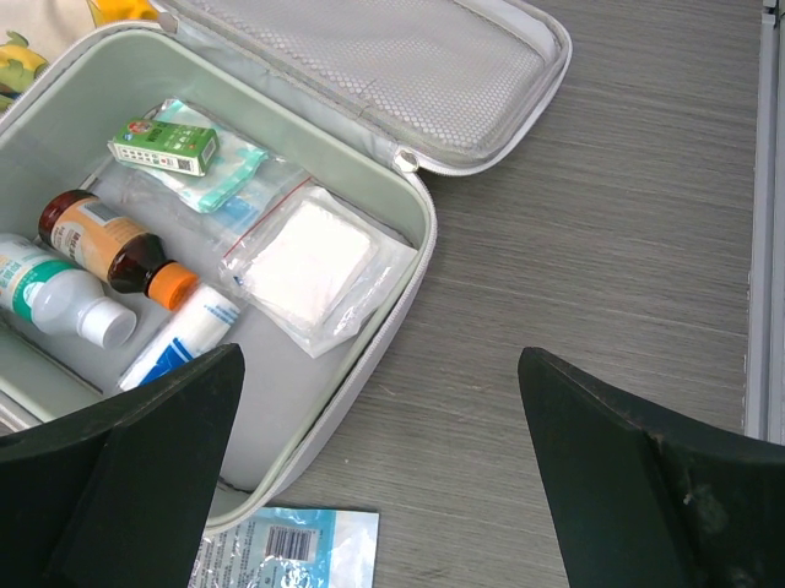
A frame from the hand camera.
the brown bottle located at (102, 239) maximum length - 10.4 cm
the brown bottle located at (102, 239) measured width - 4.1 cm
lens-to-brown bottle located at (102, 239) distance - 29.8 cm
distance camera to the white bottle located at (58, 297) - 29.2 cm
